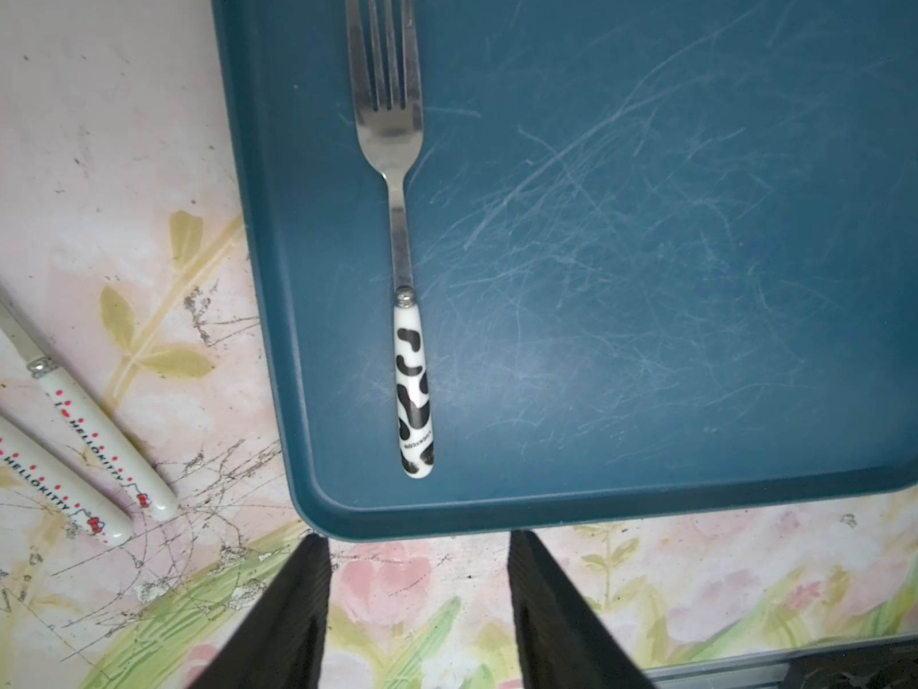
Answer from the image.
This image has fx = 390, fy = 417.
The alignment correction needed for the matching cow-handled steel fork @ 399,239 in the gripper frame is 8 millimetres left and 53 millimetres up.
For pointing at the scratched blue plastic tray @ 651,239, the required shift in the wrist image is up.
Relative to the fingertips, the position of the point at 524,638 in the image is lower.
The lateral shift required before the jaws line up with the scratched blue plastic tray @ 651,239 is 97 millimetres right.
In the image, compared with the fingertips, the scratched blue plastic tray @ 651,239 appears higher.
